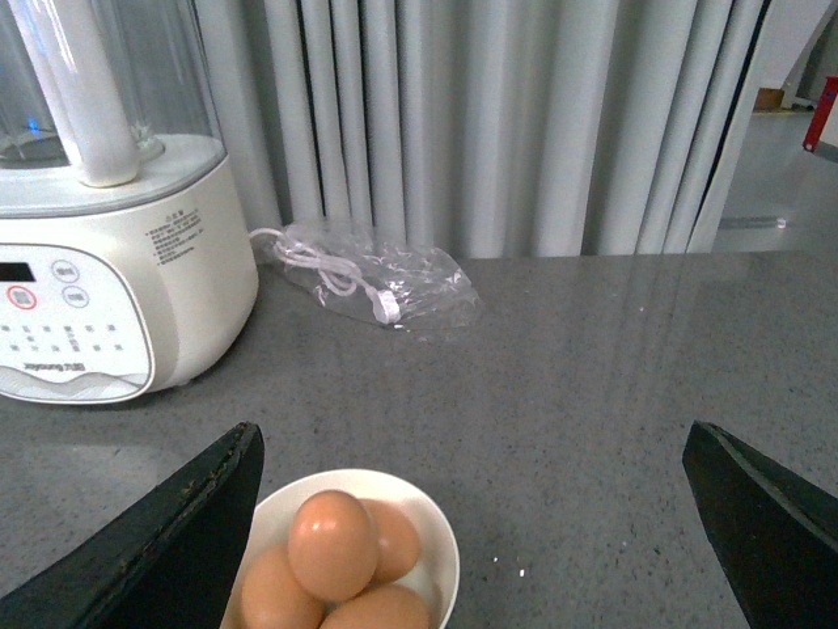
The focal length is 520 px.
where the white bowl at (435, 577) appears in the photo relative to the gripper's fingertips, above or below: Below.
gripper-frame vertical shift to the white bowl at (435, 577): Down: 17 centimetres.
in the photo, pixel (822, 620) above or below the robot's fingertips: Below.
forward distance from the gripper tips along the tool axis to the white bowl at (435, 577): 9 centimetres.
